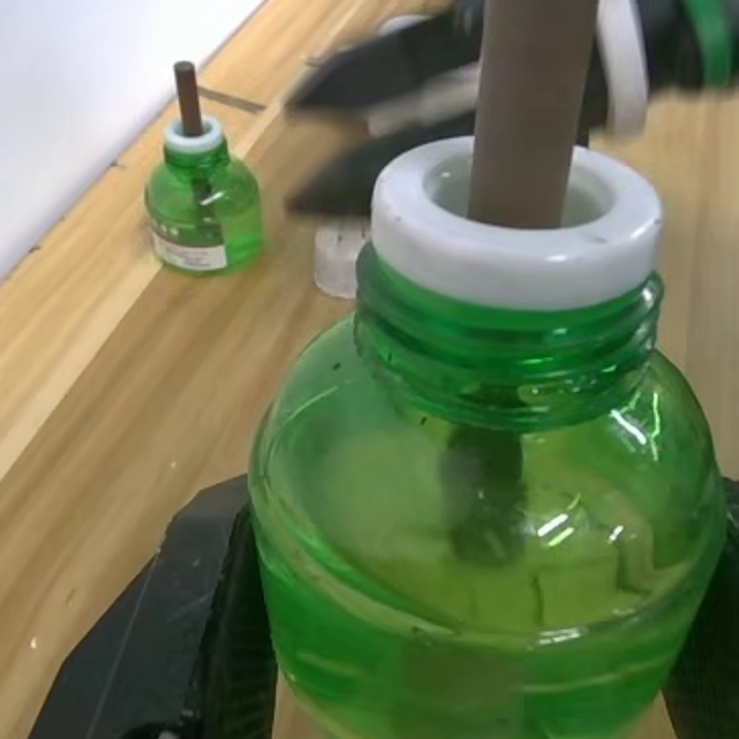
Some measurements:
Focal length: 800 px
When the new green bottle at pixel (202,193) is pulled away from the green liquid bottle at pixel (486,486), which side of the new green bottle at pixel (202,193) goes last, right or left?
Answer: Right
If you average the pixel positions of the new green bottle at pixel (202,193) and the green liquid bottle at pixel (486,486), is the result to the left or right of the green liquid bottle at pixel (486,486)?
Answer: Left
Adding atmospheric haze in post, where far objects fade toward gray, which of the new green bottle at pixel (202,193) or the green liquid bottle at pixel (486,486) would keep more of its original color?
Answer: The green liquid bottle
Which of the new green bottle at pixel (202,193) or the green liquid bottle at pixel (486,486) has the larger y coordinate if y increases upward in the image?
Answer: The new green bottle
